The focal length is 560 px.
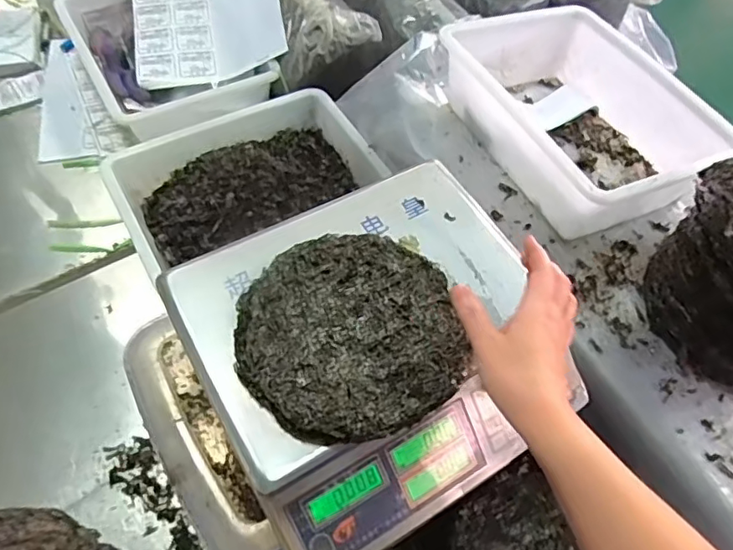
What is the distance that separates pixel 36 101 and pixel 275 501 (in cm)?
93.8

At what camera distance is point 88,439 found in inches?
28.76

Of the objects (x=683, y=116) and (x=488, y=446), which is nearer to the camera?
(x=488, y=446)

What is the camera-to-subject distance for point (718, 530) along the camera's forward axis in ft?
1.838

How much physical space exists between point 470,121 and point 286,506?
1.912 feet

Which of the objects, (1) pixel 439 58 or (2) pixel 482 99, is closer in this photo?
(2) pixel 482 99

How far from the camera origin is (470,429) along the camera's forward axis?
0.532m

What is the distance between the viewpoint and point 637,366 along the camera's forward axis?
629 mm

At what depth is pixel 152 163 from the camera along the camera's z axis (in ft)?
2.956

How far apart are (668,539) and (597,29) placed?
76.2 cm

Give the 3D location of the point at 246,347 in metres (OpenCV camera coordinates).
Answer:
(-0.102, 0.062, 0.491)

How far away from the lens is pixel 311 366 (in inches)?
18.96

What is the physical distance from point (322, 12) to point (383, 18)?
174 millimetres

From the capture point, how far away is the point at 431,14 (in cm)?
104.6

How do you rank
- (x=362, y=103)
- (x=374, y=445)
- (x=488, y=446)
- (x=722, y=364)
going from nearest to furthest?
(x=374, y=445) < (x=488, y=446) < (x=722, y=364) < (x=362, y=103)

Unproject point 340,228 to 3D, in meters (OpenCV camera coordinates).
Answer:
(-0.026, -0.047, 0.580)

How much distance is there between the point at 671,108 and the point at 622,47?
0.411 feet

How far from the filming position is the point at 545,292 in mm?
439

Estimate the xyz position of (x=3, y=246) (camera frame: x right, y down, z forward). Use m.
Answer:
(-0.561, -0.045, 0.915)

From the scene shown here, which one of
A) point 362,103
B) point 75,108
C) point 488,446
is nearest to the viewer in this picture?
point 488,446

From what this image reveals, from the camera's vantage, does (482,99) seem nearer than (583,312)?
No

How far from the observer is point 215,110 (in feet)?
3.161

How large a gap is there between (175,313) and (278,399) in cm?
14.5
